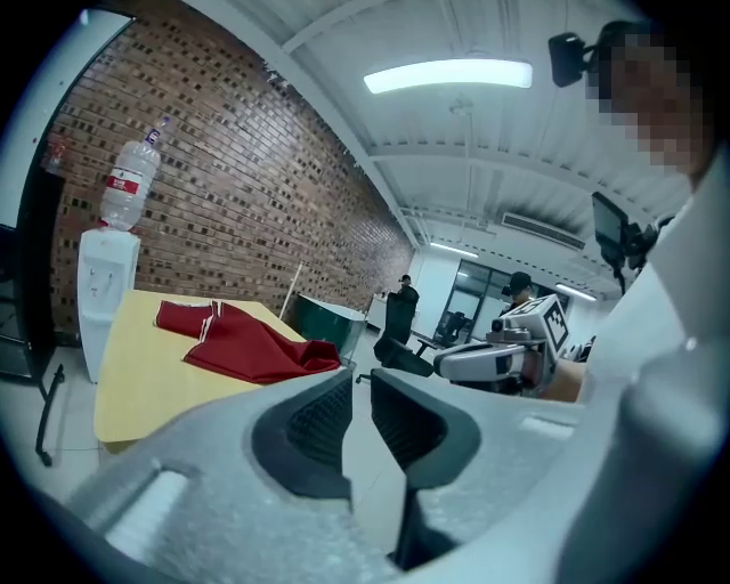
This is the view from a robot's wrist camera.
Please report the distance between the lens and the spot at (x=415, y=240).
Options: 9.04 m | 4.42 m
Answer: 4.42 m
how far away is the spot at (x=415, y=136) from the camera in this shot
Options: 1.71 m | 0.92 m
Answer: 1.71 m
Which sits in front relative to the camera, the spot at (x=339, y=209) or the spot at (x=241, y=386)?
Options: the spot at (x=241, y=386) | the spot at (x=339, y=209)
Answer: the spot at (x=241, y=386)
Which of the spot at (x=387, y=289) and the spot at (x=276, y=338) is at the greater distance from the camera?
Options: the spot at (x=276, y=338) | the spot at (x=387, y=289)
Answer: the spot at (x=387, y=289)
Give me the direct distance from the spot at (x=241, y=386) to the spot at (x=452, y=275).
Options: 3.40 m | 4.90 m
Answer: 4.90 m
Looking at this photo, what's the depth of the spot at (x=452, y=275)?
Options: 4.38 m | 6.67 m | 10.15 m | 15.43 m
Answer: 4.38 m
